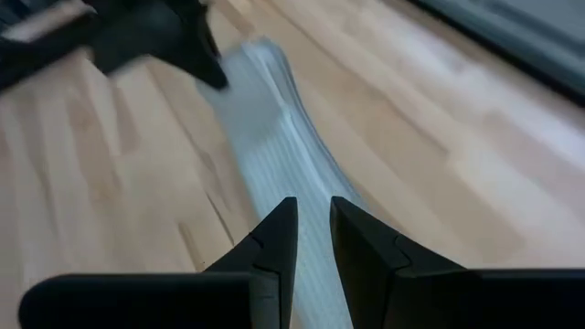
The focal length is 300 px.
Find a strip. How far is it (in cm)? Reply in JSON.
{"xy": [273, 137], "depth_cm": 34.5}
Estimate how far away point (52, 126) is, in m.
0.435
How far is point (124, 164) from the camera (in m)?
0.374
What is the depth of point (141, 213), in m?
0.337
